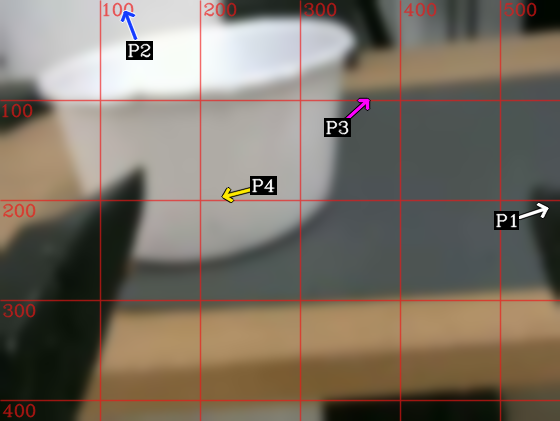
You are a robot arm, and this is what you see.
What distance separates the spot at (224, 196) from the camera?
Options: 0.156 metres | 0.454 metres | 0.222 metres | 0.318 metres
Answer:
0.318 metres
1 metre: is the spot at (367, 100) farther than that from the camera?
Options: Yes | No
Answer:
No
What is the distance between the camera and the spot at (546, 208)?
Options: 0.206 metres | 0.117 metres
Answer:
0.117 metres
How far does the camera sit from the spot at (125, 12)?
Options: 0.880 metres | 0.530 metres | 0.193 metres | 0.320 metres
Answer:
0.880 metres
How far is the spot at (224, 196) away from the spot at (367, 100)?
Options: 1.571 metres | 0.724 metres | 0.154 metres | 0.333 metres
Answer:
0.333 metres
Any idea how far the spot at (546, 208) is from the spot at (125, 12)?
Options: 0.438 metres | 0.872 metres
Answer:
0.872 metres
